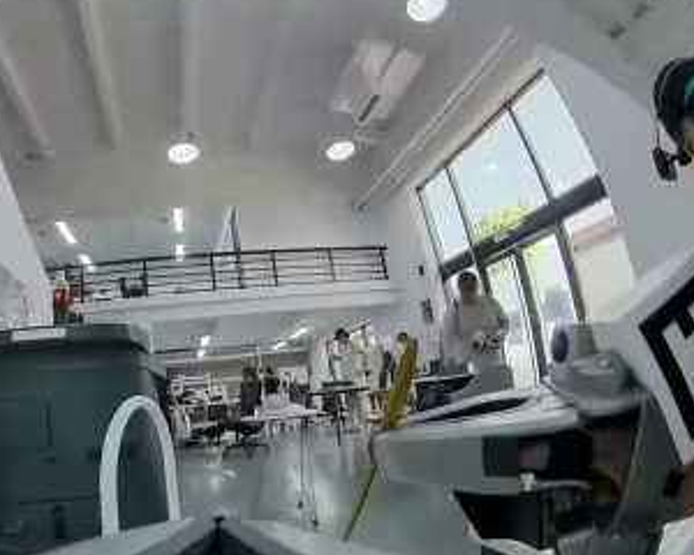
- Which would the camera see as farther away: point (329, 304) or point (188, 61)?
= point (329, 304)
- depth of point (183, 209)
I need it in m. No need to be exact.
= 5.7
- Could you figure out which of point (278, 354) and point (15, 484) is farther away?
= point (278, 354)
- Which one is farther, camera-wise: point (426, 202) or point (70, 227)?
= point (426, 202)
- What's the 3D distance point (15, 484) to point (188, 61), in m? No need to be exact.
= 5.1
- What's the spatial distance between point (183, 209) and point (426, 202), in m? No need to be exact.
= 4.4
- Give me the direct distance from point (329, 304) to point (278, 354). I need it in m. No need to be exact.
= 1.4
